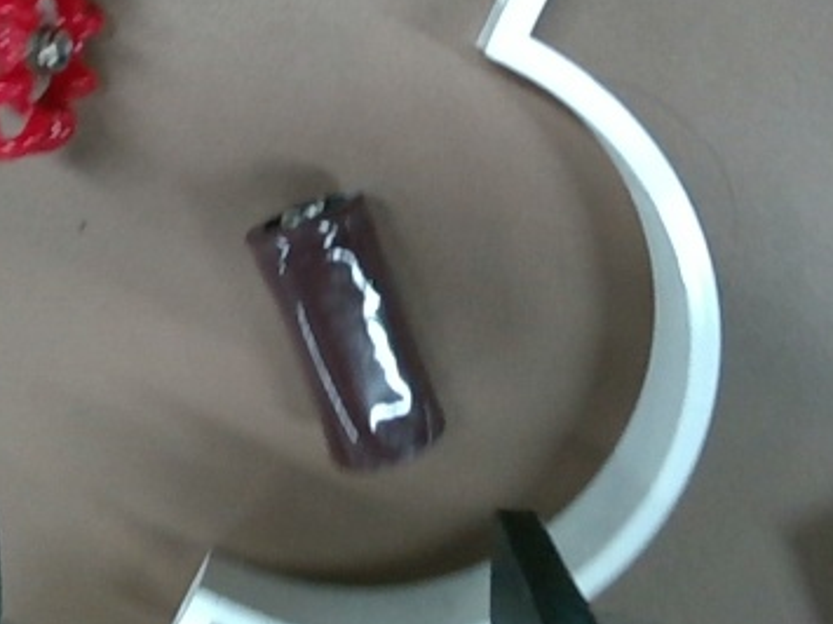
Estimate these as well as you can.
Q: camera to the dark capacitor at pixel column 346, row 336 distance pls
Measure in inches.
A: 8.4 inches
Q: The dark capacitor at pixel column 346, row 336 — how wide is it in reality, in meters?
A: 0.027 meters
